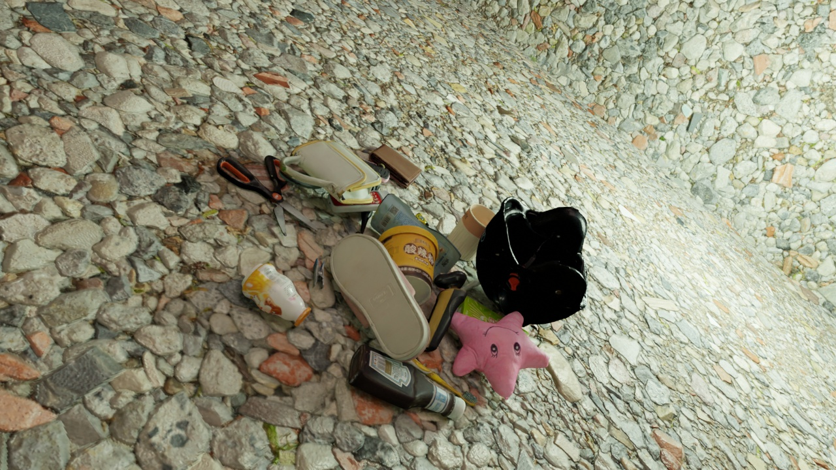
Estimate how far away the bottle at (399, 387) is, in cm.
94.6
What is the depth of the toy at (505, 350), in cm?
109.0
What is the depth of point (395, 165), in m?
1.437
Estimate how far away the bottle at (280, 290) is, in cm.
92.4
